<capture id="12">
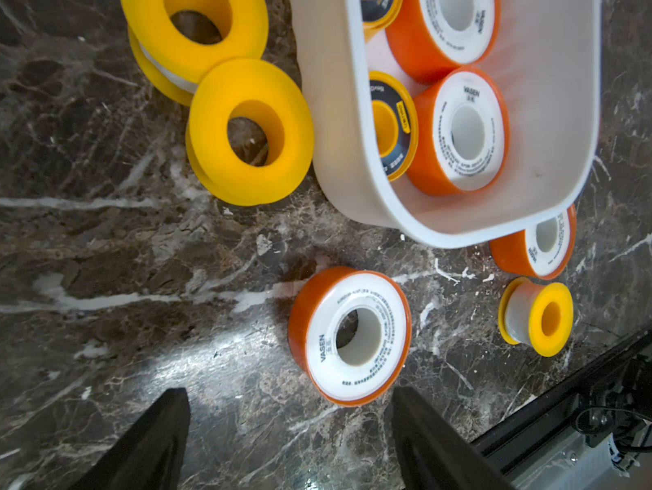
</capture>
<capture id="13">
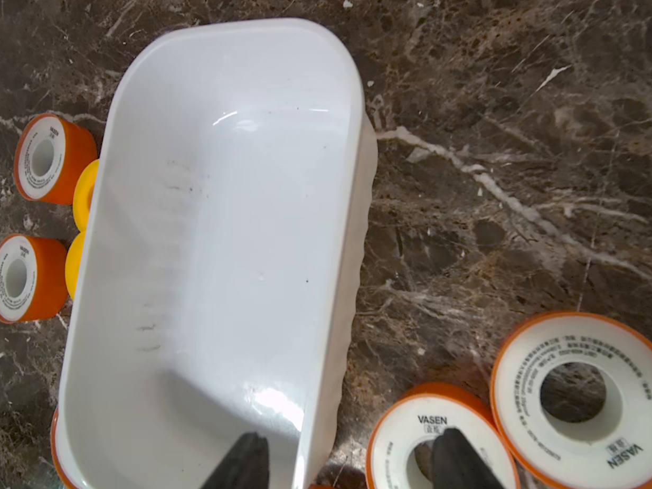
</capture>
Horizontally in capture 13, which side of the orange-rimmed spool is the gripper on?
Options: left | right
right
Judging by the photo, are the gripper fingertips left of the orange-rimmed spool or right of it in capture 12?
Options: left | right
left
